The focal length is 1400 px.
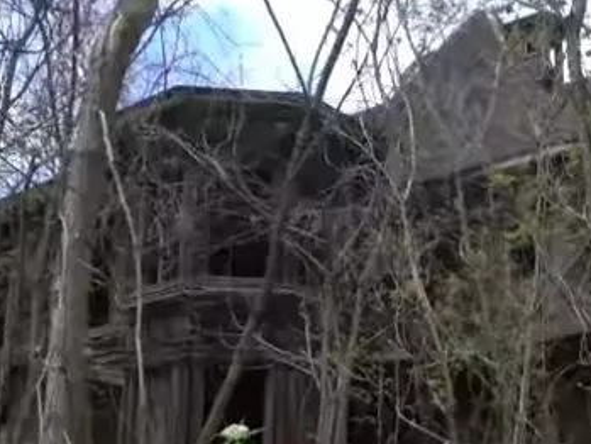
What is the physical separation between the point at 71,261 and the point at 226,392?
3718 millimetres

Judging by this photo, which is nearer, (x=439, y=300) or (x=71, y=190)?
(x=71, y=190)

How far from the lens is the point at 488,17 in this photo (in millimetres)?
12277

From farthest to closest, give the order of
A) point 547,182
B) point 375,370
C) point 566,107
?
point 375,370
point 547,182
point 566,107

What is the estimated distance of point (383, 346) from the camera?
15979 millimetres

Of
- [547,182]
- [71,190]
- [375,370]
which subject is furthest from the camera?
[375,370]

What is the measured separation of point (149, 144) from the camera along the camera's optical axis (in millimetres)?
15084

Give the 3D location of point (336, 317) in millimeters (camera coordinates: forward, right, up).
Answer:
(15468, 452, -1060)

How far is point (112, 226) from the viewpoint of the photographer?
15996mm

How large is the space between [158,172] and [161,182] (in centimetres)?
16

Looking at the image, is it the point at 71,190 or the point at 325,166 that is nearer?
the point at 71,190

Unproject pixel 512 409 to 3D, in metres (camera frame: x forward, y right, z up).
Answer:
(14.49, 2.28, -1.96)

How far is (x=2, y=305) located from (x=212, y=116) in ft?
12.8

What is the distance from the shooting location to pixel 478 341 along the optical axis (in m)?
14.7

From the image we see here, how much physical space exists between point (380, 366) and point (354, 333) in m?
1.52

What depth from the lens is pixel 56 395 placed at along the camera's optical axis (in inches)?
177

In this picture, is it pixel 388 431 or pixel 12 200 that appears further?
pixel 388 431

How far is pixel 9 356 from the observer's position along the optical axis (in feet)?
49.4

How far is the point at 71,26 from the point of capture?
10.7 m

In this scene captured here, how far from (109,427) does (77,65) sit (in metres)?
9.31

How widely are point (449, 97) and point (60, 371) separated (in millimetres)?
10772

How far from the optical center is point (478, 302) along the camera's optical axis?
14.7 meters

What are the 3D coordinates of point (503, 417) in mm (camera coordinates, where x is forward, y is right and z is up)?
(14926, 2253, -2116)
